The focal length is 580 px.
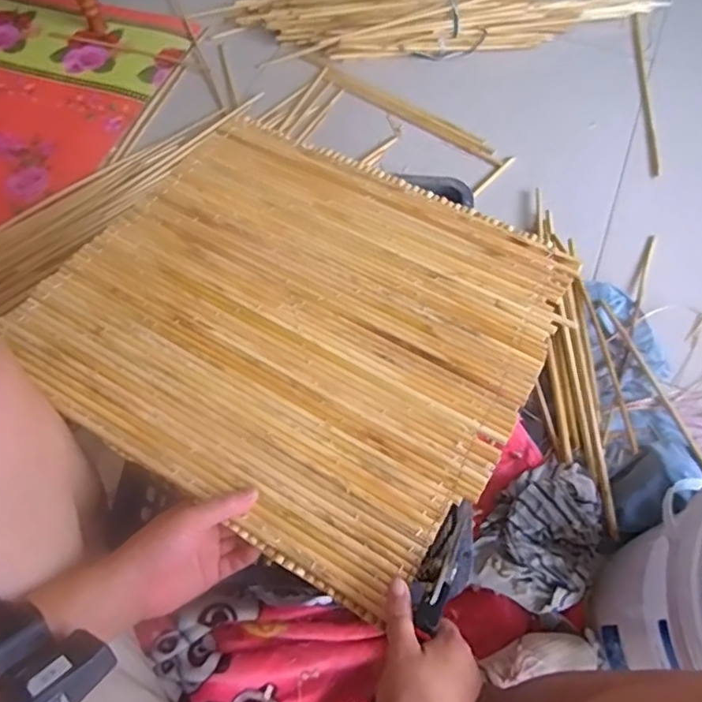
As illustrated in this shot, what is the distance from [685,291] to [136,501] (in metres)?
0.929

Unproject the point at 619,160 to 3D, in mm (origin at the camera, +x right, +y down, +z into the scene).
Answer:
(541, -383, 1157)

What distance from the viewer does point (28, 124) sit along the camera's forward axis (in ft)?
4.070

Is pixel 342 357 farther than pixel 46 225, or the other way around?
pixel 46 225

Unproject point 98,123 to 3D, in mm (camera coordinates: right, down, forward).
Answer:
(-535, -482, 1235)

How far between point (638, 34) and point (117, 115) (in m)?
1.178

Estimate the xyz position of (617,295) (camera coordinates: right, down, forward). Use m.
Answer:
(0.454, -0.095, 0.984)

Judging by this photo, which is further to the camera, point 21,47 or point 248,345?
point 21,47

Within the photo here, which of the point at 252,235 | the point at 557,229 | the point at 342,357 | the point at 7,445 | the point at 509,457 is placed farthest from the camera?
the point at 557,229

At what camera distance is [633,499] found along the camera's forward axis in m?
0.780

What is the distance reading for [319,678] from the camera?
0.733 m

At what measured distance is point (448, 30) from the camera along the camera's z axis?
50.66 inches

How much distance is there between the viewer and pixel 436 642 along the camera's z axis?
0.417 metres

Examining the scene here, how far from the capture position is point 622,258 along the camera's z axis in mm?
1034

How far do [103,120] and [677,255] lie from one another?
1.178 m

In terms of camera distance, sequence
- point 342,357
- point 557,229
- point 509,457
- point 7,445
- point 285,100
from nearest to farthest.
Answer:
point 7,445, point 342,357, point 509,457, point 557,229, point 285,100

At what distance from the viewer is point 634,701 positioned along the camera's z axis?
374 millimetres

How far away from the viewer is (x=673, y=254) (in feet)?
3.424

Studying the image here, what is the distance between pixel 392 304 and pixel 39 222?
802 mm

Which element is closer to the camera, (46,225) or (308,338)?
(308,338)

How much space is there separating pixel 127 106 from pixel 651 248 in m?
1.113

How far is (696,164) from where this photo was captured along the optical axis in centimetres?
119.6

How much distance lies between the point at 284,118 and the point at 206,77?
0.721ft
